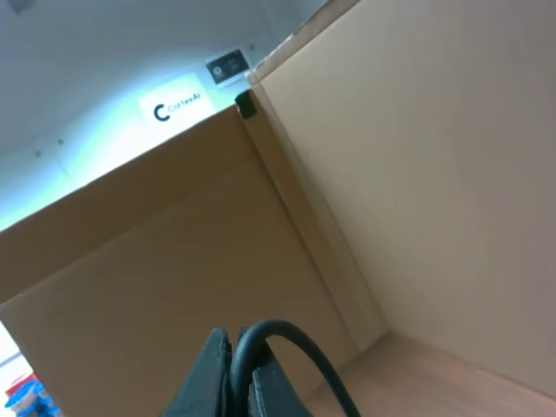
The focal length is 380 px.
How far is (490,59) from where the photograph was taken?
49.9 cm

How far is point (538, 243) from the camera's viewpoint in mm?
573

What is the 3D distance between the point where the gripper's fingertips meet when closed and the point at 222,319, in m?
0.852

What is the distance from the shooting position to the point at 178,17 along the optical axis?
6.765 feet

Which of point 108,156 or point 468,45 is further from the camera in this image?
point 108,156

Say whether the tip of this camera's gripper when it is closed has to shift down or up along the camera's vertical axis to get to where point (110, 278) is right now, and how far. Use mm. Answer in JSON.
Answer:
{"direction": "down", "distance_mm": 124}

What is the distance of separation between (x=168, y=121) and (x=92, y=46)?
0.547 m

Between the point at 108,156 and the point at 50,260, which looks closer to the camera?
the point at 50,260

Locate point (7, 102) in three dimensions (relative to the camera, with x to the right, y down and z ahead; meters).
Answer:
(-1.368, -0.538, 1.752)

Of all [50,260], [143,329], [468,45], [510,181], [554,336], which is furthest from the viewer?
[143,329]

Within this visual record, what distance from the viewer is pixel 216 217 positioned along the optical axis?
906 mm

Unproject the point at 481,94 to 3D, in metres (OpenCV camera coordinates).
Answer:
(0.269, -0.153, 0.529)

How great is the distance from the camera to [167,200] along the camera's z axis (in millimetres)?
862

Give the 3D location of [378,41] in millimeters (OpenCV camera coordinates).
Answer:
(158, -268, 618)

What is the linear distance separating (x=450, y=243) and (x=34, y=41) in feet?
6.885

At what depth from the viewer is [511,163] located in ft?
1.782

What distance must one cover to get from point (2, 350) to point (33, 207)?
788mm

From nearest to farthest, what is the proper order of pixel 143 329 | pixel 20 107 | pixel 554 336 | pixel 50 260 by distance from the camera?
pixel 554 336 < pixel 50 260 < pixel 143 329 < pixel 20 107

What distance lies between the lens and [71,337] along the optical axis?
0.777 m

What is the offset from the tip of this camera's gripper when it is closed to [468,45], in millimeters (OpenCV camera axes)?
(256, -246, 418)

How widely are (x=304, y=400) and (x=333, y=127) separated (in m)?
0.685

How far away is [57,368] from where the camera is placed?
76.4cm

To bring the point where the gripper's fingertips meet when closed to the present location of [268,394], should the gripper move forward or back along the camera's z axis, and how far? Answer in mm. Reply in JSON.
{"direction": "back", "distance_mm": 33}

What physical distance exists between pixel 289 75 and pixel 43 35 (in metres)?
1.662

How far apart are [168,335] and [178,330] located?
0.026 m

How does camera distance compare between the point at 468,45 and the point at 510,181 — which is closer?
the point at 468,45

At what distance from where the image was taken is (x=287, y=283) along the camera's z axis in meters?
0.973
